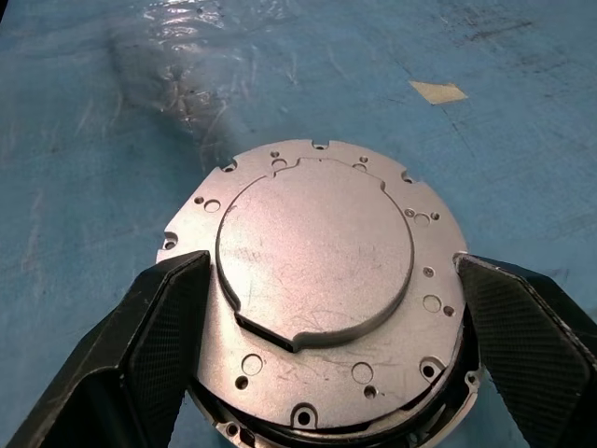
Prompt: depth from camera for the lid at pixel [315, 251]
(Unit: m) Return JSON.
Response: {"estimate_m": 0.094}

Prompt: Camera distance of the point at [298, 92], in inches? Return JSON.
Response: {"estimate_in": 8.8}

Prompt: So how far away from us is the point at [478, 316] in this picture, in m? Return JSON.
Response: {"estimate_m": 0.087}

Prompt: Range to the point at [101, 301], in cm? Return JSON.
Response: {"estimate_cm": 14.4}

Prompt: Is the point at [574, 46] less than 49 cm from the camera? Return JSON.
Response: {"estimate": true}

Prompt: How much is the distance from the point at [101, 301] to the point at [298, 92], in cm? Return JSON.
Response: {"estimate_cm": 15.8}

